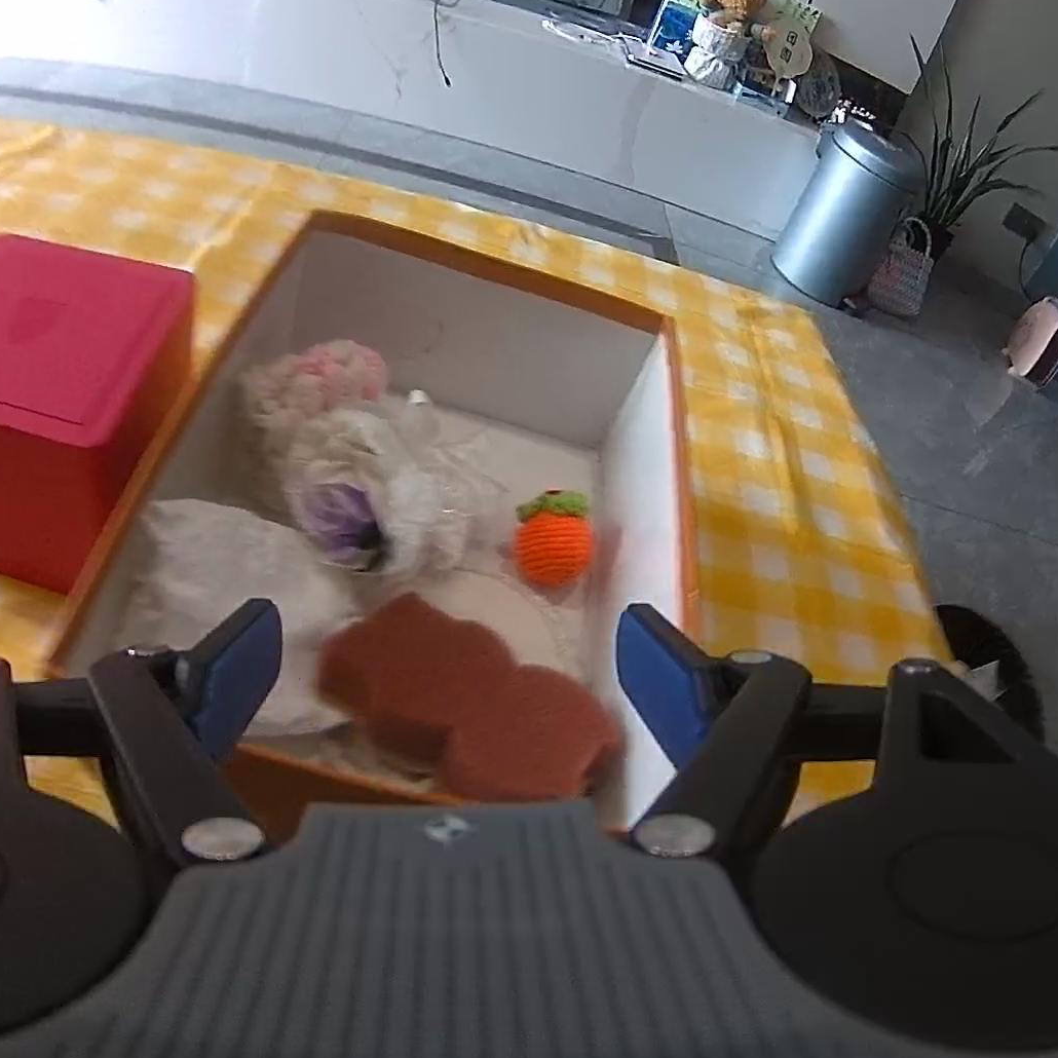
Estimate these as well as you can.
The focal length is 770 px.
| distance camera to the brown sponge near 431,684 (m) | 0.30 |
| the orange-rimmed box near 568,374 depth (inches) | 18 |
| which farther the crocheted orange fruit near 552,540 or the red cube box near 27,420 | crocheted orange fruit |
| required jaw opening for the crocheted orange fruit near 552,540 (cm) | 4 |
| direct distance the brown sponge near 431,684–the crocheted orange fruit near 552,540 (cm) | 12 |
